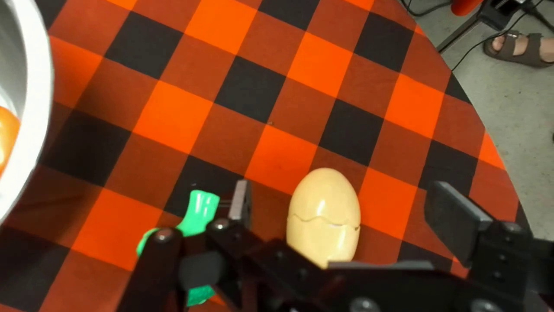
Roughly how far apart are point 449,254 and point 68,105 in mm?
293

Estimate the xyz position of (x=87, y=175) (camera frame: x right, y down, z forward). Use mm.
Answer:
(-125, 13, 210)

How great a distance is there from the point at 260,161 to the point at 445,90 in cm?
16.5

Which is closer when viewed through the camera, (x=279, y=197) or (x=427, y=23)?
(x=279, y=197)

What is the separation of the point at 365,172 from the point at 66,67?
8.88 inches

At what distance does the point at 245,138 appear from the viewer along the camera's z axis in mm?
230

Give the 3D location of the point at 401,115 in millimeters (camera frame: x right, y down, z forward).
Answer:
(98, -32, 252)

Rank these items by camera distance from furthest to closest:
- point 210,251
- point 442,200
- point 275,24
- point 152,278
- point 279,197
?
point 275,24
point 279,197
point 442,200
point 210,251
point 152,278

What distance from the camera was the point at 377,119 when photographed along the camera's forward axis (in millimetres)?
249

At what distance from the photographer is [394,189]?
0.790 feet

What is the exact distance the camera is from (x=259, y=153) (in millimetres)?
230

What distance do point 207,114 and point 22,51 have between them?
0.110 m

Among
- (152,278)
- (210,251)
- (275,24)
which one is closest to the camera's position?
(152,278)

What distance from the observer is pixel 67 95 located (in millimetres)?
217

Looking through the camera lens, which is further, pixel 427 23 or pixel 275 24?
pixel 427 23

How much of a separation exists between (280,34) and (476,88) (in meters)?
1.215

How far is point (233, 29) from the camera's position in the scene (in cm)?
24.3

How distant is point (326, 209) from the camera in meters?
0.186

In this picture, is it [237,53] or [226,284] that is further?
[237,53]

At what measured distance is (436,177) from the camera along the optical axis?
0.248 meters

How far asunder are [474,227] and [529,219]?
1.324 meters

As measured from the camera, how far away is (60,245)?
200 millimetres

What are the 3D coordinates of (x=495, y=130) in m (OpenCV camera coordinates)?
(0.811, -0.097, 1.177)
